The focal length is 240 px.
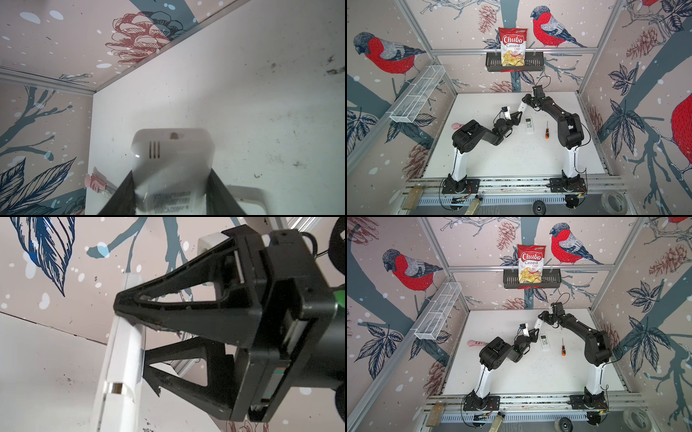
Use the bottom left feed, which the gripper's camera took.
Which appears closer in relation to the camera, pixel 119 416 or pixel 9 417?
pixel 119 416

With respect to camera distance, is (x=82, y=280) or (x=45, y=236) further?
(x=82, y=280)

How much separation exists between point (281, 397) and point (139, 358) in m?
0.088

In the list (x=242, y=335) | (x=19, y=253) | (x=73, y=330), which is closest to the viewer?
(x=242, y=335)

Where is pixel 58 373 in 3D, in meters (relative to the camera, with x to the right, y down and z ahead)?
(-0.158, 0.063, 0.312)

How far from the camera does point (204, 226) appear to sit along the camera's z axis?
54.3 cm

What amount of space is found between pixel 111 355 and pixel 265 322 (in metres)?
0.082

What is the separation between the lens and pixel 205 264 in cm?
15.3

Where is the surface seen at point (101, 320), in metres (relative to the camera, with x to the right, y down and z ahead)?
(-0.154, -0.008, 0.505)

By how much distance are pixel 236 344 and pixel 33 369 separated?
265 millimetres

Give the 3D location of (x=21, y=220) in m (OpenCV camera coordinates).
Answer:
(-0.211, -0.135, 0.333)

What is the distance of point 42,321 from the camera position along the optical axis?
41.5 centimetres

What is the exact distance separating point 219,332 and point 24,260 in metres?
0.356

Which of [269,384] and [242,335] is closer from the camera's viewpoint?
[242,335]

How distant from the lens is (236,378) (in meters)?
0.156

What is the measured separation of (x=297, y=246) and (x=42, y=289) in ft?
1.256

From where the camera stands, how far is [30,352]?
30.6 centimetres

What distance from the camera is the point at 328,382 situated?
0.481ft

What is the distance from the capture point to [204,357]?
0.647ft

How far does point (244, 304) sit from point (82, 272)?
1.229 feet

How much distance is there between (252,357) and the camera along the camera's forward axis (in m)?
0.126

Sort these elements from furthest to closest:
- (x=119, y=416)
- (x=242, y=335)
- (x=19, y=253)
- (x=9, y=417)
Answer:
1. (x=19, y=253)
2. (x=9, y=417)
3. (x=242, y=335)
4. (x=119, y=416)

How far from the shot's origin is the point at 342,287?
0.153m
